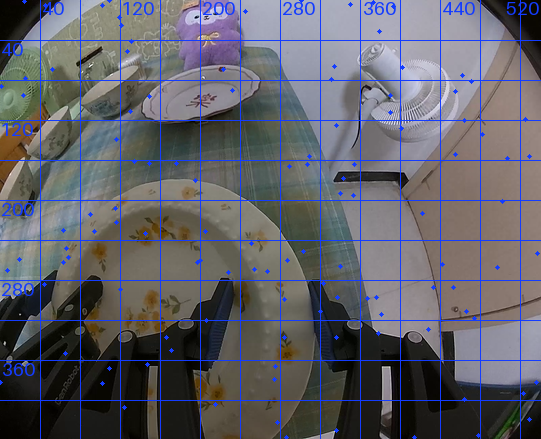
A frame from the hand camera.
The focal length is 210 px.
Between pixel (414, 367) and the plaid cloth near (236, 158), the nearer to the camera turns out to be pixel (414, 367).
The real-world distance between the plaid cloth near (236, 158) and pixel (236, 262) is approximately 0.137 meters.
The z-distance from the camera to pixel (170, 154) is 0.220 meters.
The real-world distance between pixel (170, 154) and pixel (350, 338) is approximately 0.253 meters.
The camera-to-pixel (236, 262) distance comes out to 0.124 meters.
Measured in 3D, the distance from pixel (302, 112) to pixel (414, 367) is 0.301 meters.
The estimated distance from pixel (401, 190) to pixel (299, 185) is 1.217 meters.
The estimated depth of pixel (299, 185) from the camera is 0.205 meters.
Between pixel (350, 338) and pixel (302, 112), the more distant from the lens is pixel (302, 112).
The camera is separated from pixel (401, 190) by 1.101 meters.
